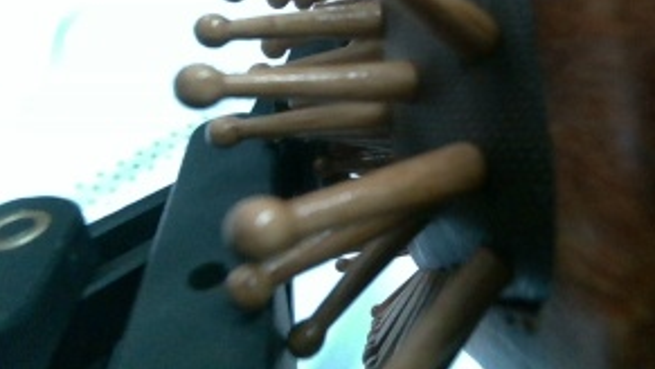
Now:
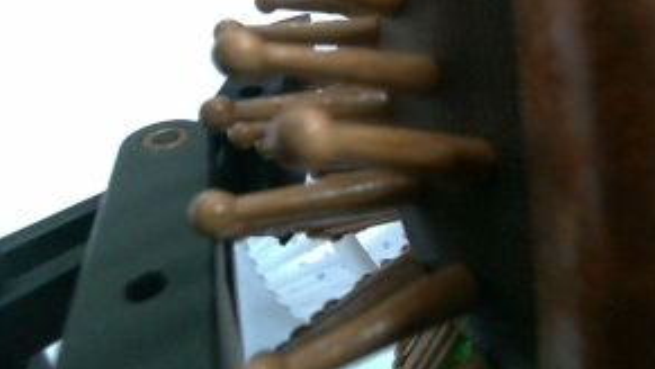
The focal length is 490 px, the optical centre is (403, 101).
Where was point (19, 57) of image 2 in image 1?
out of view
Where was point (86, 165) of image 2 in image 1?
out of view
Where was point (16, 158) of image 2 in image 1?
out of view
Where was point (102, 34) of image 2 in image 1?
out of view
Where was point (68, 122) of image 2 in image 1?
out of view
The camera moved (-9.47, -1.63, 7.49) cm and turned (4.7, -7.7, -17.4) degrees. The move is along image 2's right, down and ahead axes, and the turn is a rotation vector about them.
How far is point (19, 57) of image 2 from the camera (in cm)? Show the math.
In image 1: out of view, so can't triangulate
Depth ~ 17.8 cm
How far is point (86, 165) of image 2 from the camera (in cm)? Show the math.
In image 1: out of view, so can't triangulate
Depth ~ 17.4 cm
